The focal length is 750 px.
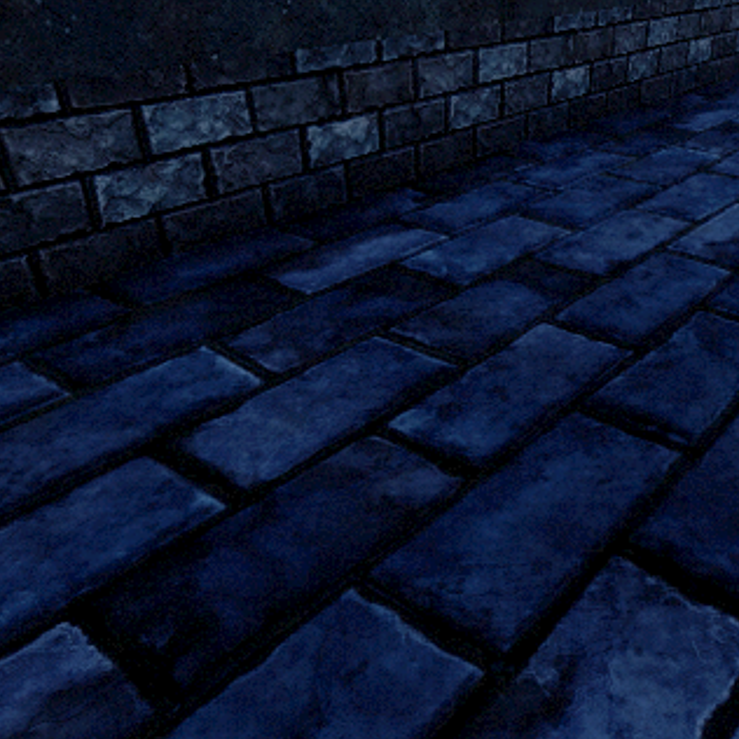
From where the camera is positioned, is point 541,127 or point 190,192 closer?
point 190,192

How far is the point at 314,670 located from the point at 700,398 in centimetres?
99

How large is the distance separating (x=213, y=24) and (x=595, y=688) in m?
2.06

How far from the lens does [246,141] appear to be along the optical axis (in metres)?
2.48

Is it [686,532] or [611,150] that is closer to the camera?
[686,532]

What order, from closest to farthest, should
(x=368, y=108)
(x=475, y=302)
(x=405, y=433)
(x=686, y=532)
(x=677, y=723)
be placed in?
(x=677, y=723) < (x=686, y=532) < (x=405, y=433) < (x=475, y=302) < (x=368, y=108)

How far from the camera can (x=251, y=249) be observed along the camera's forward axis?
95.8 inches

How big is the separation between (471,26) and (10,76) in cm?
175

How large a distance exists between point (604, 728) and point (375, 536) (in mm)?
503

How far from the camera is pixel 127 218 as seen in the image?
2.29 meters

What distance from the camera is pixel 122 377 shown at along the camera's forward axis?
178 centimetres

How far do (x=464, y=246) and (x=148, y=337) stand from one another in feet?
3.23

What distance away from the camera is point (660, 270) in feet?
7.10

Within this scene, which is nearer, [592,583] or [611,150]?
[592,583]

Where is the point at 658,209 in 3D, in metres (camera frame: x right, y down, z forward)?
(1.08, -0.59, 2.69)

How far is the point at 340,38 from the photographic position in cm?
260

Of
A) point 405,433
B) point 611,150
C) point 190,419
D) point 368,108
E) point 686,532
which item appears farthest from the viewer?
point 611,150

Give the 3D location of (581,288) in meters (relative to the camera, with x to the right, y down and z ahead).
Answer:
(0.62, -0.23, 2.13)

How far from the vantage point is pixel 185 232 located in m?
2.43

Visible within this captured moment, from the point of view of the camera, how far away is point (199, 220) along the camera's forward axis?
245 cm

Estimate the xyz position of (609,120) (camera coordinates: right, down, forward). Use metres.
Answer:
(1.28, -1.30, 3.89)

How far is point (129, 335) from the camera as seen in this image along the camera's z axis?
2013 millimetres

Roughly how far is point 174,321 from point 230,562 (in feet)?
3.16
